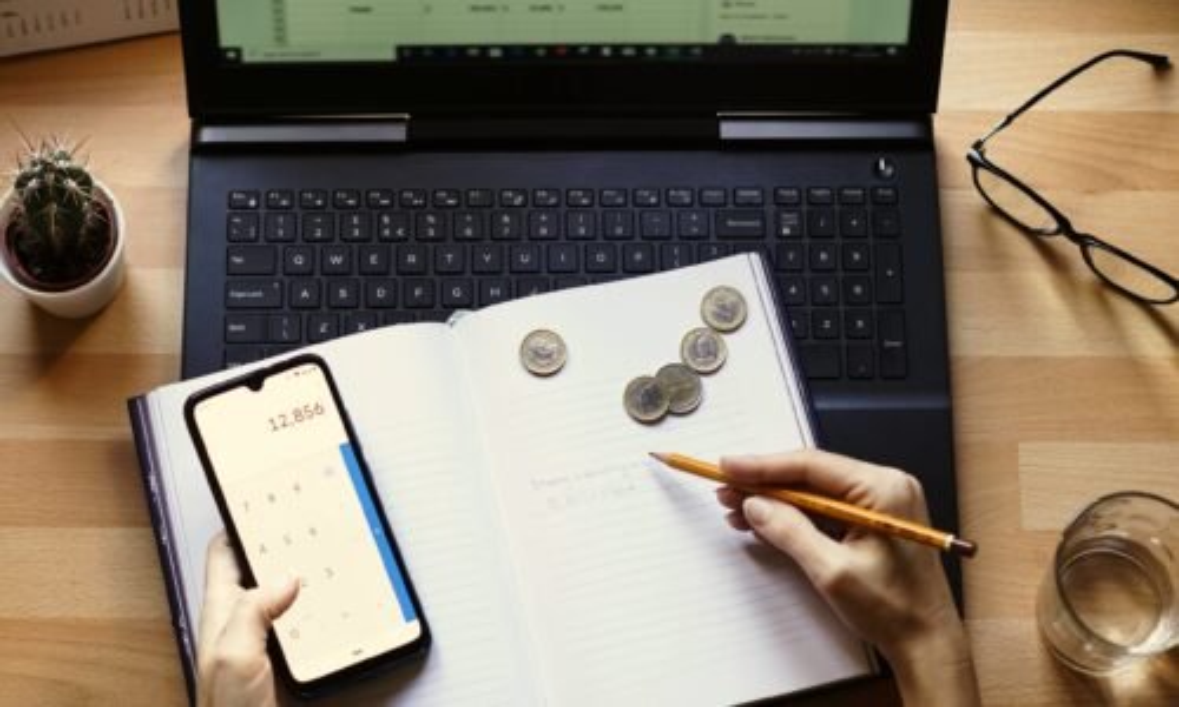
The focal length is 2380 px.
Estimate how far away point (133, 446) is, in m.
1.185
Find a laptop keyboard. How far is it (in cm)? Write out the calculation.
Location: (560, 248)
Edges: (229, 258), (899, 262)
Apparent size = √((899 − 229)² + (262 − 258)²) = 670 px
True size ≈ 33.8 cm
Distance from the camera = focal length × true size / apparent size = 2380 × 33.8 / 670 = 120.1 cm
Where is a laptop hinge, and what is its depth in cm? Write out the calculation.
Location: (305, 133)
Edges: (194, 135), (409, 130)
Apparent size = √((409 − 194)² + (135 − 130)²) = 215 px
True size ≈ 11.0 cm
Distance from the camera = focal length × true size / apparent size = 2380 × 11.0 / 215 = 121.8 cm
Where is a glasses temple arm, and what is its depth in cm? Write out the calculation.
Location: (1066, 78)
Edges: (975, 142), (1166, 55)
Apparent size = √((1166 − 975)² + (142 − 55)²) = 210 px
True size ≈ 11.2 cm
Distance from the camera = focal length × true size / apparent size = 2380 × 11.2 / 210 = 126.9 cm
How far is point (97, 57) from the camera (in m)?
1.264
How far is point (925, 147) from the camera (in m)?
1.223
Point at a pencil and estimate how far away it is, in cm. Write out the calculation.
Location: (831, 507)
Edges: (651, 456), (977, 550)
Apparent size = √((977 − 651)² + (550 − 456)²) = 339 px
True size ≈ 15.8 cm
Distance from the camera = focal length × true size / apparent size = 2380 × 15.8 / 339 = 110.9 cm
